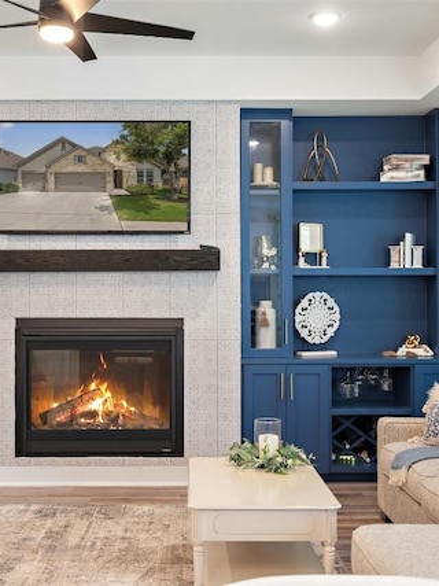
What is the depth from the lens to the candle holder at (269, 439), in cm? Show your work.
Opposite edges: (267, 416), (267, 457)
Real size across the view ~ 18.9 cm
Size in pixels = 457 - 416 = 41 px
Focal length ~ 820 px
Depth = focal length * real size / size in pixels = 820 * 18.9 / 41 = 378.0 cm
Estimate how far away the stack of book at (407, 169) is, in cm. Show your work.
Opposite edges: (381, 165), (430, 165)
Real size across the view ~ 33.0 cm
Size in pixels = 430 - 381 = 49 px
Depth = focal length * real size / size in pixels = 820 * 33.0 / 49 = 552.2 cm
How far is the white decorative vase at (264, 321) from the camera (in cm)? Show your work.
Opposite edges: (265, 299), (265, 349)
Real size across the view ~ 33.0 cm
Size in pixels = 349 - 299 = 50 px
Depth = focal length * real size / size in pixels = 820 * 33.0 / 50 = 541.2 cm
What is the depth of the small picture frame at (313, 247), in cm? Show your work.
Opposite edges: (311, 222), (311, 267)
Real size across the view ~ 31.1 cm
Size in pixels = 267 - 222 = 45 px
Depth = focal length * real size / size in pixels = 820 * 31.1 / 45 = 566.7 cm
